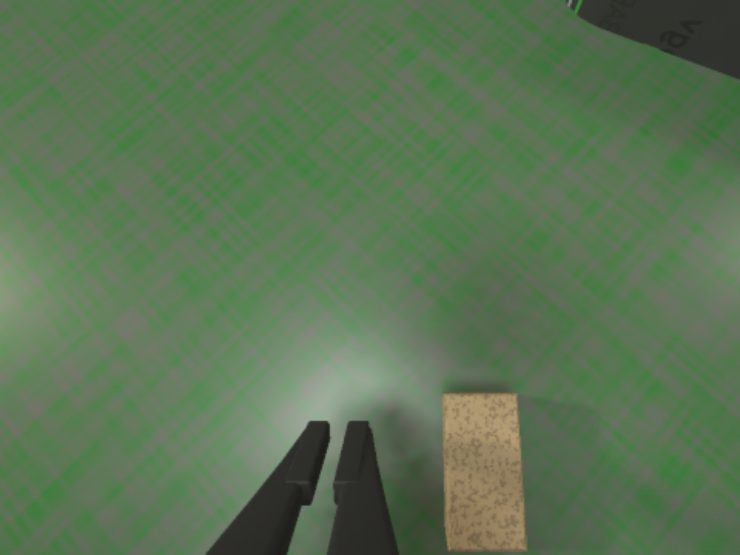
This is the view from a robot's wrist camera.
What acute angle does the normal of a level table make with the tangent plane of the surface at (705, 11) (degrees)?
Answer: 0 deg
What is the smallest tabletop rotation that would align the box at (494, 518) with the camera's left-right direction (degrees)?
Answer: 89 deg
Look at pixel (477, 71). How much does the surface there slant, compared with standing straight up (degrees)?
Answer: 90 deg
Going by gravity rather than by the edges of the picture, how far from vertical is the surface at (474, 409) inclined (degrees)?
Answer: 90 deg
